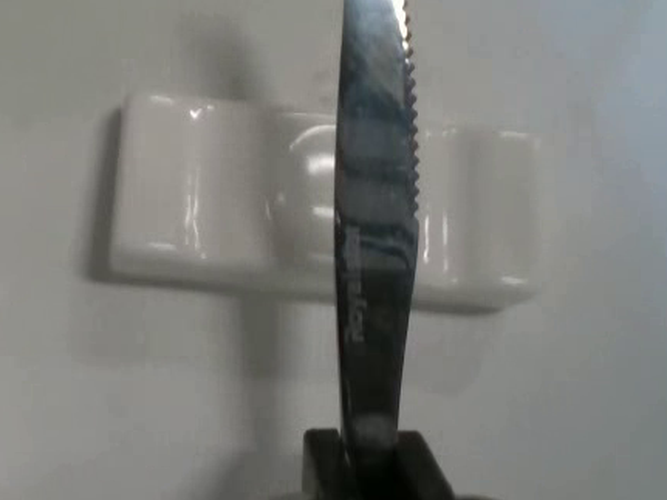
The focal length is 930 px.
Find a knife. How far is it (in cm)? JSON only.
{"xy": [375, 118], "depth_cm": 16.0}
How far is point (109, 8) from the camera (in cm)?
23.8
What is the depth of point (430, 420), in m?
0.242
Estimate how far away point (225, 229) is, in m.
0.221
